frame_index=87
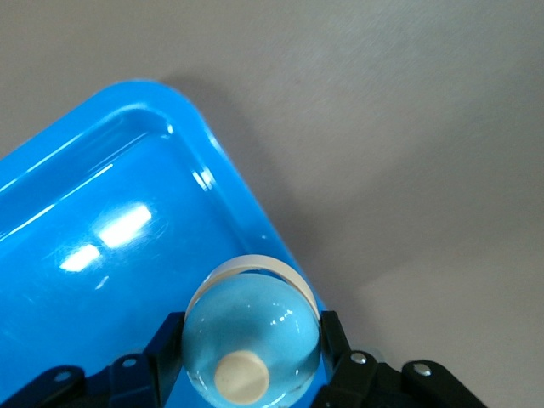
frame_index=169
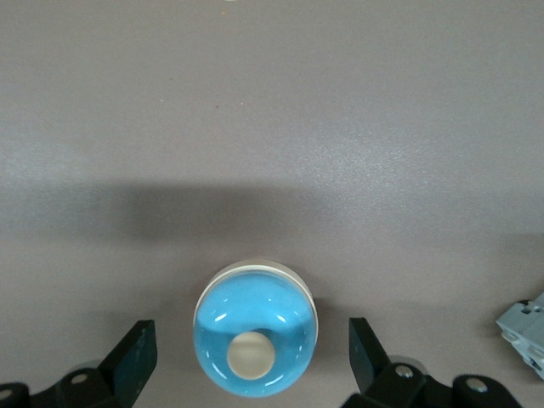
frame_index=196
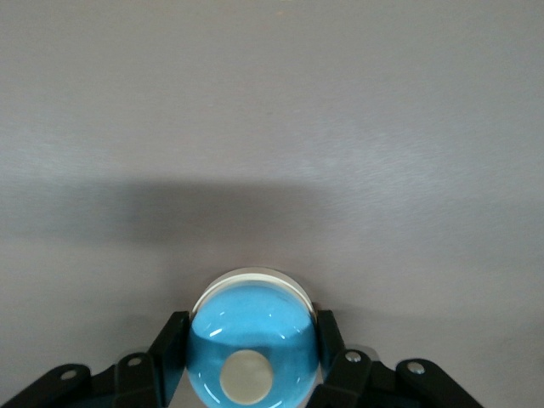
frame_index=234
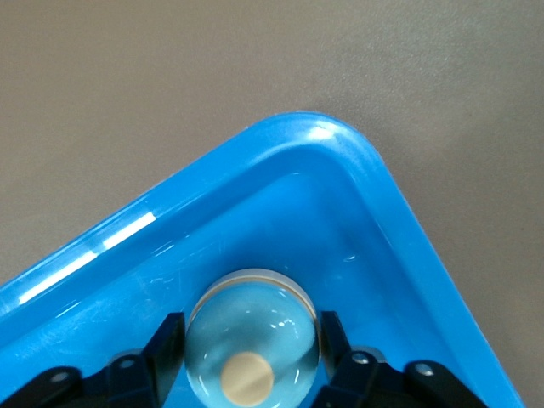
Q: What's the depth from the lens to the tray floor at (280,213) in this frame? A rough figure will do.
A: 6 inches or so.
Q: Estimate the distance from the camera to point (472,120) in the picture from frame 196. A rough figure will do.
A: Maybe 6 inches.
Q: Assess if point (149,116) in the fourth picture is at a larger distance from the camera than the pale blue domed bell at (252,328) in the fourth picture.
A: Yep
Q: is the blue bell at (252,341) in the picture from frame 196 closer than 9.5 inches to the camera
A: Yep
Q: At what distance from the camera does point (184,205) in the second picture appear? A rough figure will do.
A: 7 inches or so.
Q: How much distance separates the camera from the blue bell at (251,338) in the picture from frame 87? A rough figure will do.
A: 5 inches from the camera.
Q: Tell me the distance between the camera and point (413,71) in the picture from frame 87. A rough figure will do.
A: It's 7 inches away.
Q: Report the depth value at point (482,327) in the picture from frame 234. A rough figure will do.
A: About 7 inches from the camera.
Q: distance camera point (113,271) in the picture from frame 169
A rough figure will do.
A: It's about 7 inches away.
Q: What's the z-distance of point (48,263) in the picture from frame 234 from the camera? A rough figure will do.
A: Close to 5 inches.
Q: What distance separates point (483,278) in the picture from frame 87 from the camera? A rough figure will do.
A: Roughly 8 inches.
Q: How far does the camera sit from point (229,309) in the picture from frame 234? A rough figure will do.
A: About 5 inches.
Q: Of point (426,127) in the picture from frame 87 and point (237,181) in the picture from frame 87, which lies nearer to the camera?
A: Point (237,181) in the picture from frame 87 is nearer.
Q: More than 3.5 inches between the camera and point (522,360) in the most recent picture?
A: Yep
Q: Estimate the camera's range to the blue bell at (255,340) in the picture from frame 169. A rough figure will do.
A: Its depth is about 5 inches.
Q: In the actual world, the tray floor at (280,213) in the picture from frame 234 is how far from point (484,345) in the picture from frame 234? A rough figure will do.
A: 4 inches or so.
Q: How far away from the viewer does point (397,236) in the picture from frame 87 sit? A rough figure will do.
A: Its depth is about 8 inches.
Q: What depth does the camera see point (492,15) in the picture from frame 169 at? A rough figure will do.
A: 7 inches or so.
